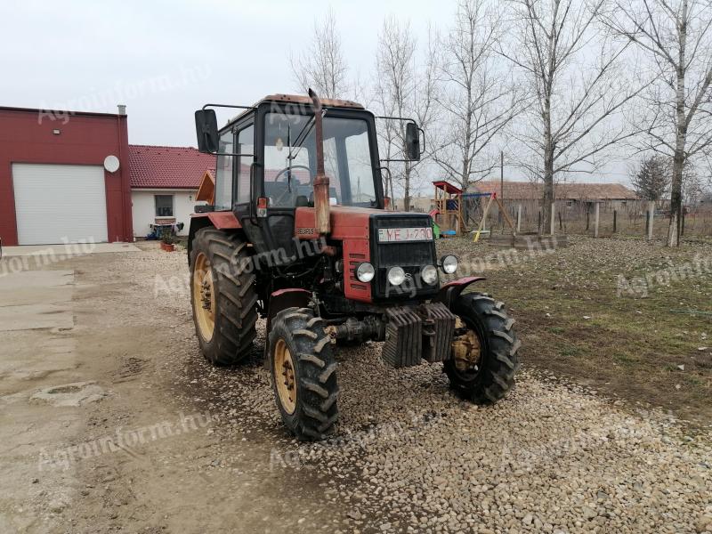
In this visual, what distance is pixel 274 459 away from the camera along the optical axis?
10.8 feet

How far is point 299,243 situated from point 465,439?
2163 mm

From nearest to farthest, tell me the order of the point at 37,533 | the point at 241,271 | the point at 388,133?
1. the point at 37,533
2. the point at 241,271
3. the point at 388,133

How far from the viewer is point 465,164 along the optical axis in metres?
20.5

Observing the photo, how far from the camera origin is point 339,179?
488 cm

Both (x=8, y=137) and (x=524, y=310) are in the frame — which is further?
(x=8, y=137)

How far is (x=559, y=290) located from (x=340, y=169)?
5.45 meters

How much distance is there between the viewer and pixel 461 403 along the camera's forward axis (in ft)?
13.5

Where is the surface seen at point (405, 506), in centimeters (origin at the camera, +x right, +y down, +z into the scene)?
(27, 133, 280)

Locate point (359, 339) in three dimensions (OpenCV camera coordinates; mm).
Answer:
(24, 564, 3922)

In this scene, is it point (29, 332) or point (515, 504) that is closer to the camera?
point (515, 504)

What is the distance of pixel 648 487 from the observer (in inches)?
115

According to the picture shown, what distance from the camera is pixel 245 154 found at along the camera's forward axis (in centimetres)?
464

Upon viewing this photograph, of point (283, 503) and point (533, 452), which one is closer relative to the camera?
point (283, 503)

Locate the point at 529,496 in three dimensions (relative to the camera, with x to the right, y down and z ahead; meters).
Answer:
(0.98, 1.30, 2.85)

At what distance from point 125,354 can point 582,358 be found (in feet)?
16.5

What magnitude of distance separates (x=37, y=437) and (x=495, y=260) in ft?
36.1

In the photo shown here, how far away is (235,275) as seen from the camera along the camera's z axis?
4621 millimetres

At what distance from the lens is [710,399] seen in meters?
4.15

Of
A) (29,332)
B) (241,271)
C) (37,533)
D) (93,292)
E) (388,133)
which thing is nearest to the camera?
(37,533)

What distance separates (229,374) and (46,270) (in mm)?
10739

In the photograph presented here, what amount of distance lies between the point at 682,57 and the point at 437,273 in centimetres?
1276

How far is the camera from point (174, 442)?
3561mm
